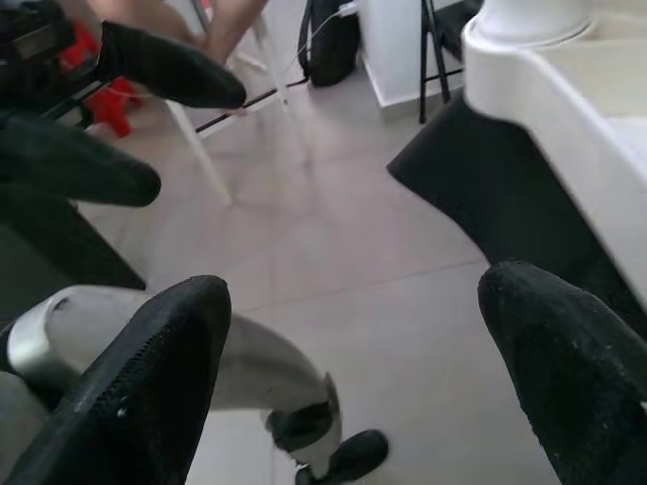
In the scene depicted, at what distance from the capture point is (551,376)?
73 millimetres

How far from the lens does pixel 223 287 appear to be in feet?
0.33

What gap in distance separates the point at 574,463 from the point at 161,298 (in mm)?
82

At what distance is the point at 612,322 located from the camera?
0.221 ft

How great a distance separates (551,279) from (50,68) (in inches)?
8.28

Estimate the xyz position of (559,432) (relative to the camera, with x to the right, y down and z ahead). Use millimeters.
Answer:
(42, 35, 73)

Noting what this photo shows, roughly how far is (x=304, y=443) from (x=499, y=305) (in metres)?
0.45

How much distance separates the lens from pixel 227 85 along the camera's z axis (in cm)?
19.8

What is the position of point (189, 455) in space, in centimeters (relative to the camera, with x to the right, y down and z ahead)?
(-2.5, 4.1, 7.7)

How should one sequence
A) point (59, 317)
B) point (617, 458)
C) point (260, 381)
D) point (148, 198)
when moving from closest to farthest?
point (617, 458), point (148, 198), point (59, 317), point (260, 381)

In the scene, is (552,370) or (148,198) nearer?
(552,370)

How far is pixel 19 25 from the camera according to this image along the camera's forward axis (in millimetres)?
170

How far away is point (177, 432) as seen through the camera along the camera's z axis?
0.233 feet

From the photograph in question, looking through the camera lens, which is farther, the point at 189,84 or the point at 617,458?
the point at 189,84

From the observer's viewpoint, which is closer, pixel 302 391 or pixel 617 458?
pixel 617 458

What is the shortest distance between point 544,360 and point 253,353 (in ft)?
0.99

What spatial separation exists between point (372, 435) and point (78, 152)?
29.76 inches

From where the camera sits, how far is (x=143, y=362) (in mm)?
65

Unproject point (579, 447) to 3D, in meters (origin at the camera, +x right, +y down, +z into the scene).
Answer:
(0.043, 0.034, 0.067)

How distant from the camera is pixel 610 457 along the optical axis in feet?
0.20

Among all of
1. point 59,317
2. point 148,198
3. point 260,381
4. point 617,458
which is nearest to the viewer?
point 617,458

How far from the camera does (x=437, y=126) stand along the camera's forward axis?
0.29 meters

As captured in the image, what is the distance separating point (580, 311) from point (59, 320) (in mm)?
283
